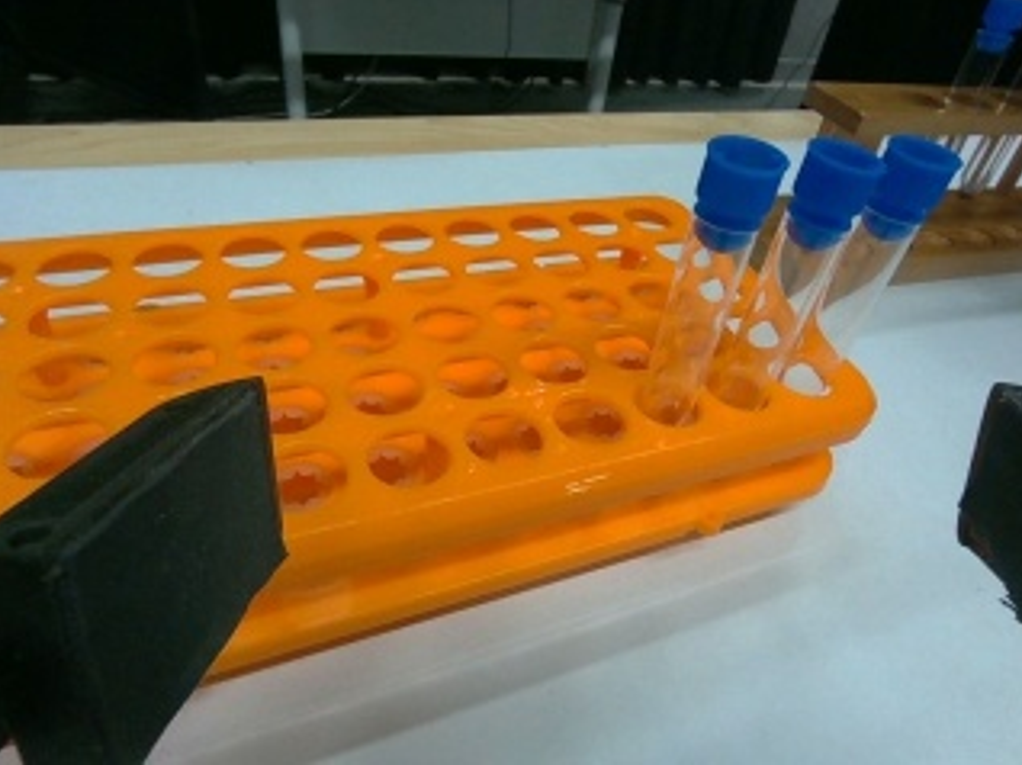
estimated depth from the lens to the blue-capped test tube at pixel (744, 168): 0.132 m.
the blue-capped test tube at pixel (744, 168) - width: 0.013 m.
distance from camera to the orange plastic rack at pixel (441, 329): 0.194 m.
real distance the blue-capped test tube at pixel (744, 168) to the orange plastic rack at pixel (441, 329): 0.095 m.
